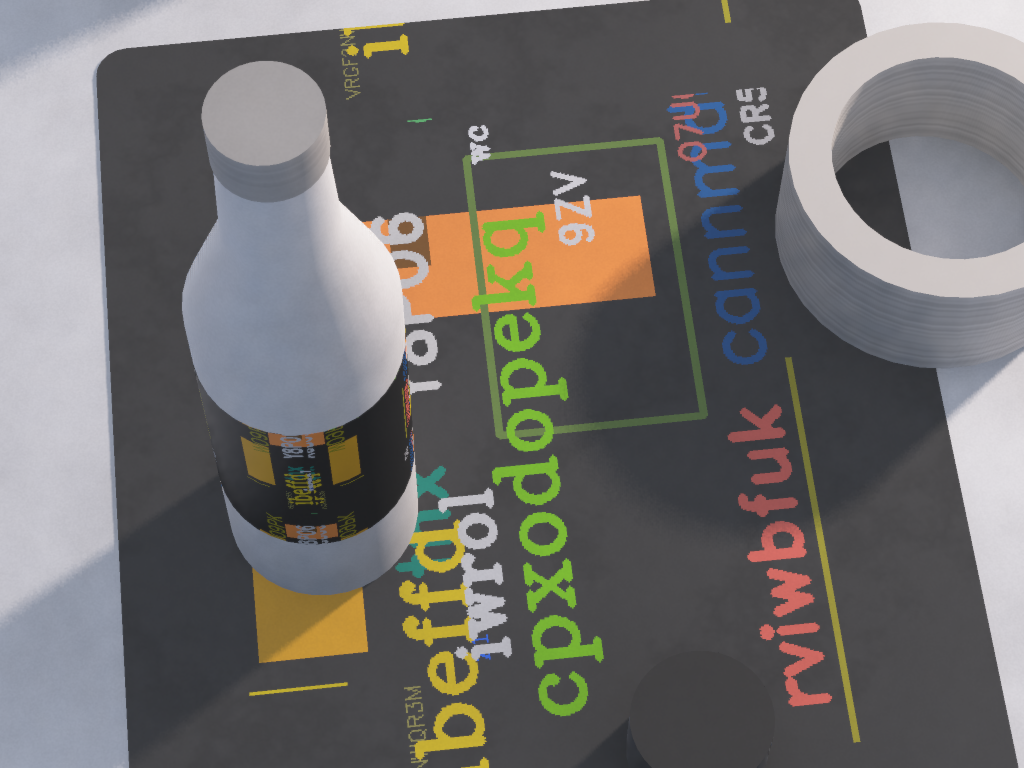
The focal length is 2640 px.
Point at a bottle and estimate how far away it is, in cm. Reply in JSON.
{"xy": [299, 346], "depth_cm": 69.4}
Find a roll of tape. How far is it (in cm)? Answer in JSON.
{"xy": [867, 268], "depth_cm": 82.7}
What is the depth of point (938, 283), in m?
0.825
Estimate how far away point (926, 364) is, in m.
0.864
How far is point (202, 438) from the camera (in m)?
0.854
